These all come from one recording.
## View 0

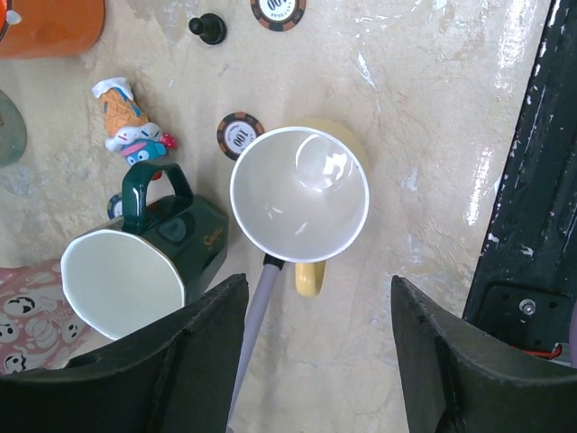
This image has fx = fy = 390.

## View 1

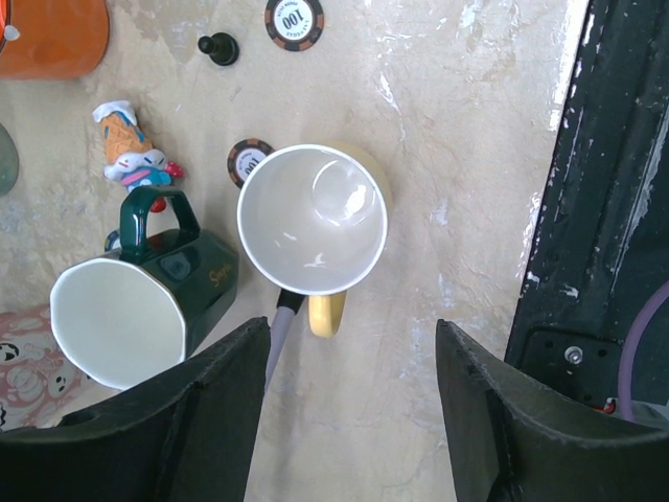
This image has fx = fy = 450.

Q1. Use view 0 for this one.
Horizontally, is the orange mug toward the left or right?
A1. left

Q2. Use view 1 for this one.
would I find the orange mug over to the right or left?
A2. left

